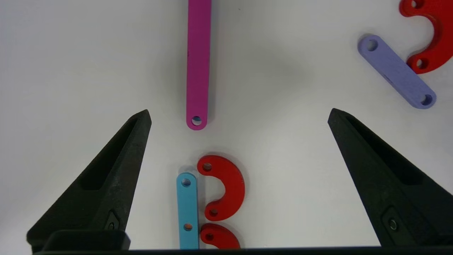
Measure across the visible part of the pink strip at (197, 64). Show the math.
True size: about 2.0 cm
Opposite edges: (187, 64), (209, 65)
Apparent size = sqrt((209 - 187)^2 + (65 - 64)^2) = 22 px
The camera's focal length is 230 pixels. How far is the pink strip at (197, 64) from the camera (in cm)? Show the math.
Depth = focal length * true size / apparent size = 230 * 2.0 / 22 = 20.9 cm
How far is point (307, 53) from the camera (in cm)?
21.0
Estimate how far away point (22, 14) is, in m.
0.223
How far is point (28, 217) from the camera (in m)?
0.266
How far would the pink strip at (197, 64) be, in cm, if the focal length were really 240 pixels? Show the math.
Depth = focal length * true size / apparent size = 240 * 2.0 / 22 = 21.8 cm
